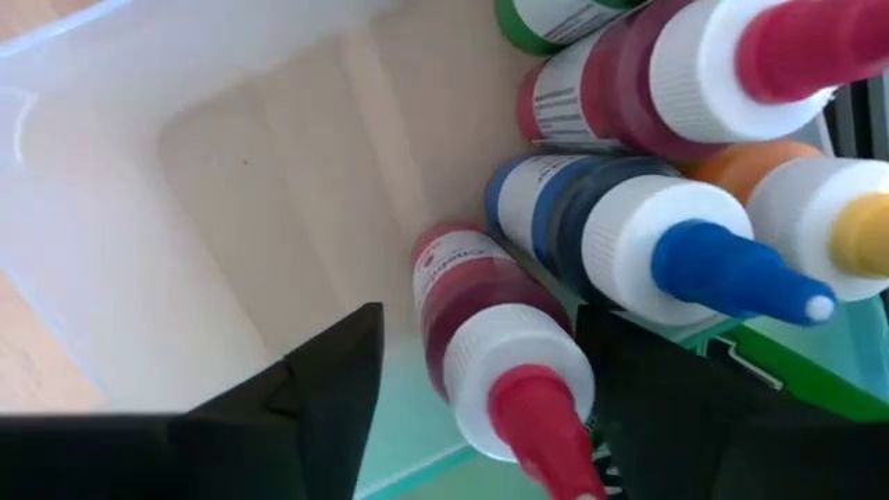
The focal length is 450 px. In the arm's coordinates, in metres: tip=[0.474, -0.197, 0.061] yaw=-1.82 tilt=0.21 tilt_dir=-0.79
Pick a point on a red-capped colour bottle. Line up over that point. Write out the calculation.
Red-capped colour bottle: pixel (495, 346)
Where the gripper would land: (486, 324)
Error right in the image ≈ -0.004 m
Error up in the image ≈ 0.007 m, ignoring height (the point only appears below the landing spot because of the viewpoint)
Image right, in the arm's axes = (cos(yaw), sin(yaw)) = (cos(-1.82), sin(-1.82)) = (-0.247, -0.969)
Image up, in the arm's axes = (-sin(yaw), cos(yaw)) = (0.969, -0.247)
Move = error right × image right + error up × image up = -0.004 × (-0.247, -0.969) + 0.007 × (0.969, -0.247) = (0.008, 0.002) m
Target = tip + move = (0.474, -0.197) + (0.008, 0.002) = (0.482, -0.195) m
Length of the move = √(0.008² + 0.002²) = 0.008 m
Lined up already (within 0.02 m)? 0.008 < 0.02, so yes
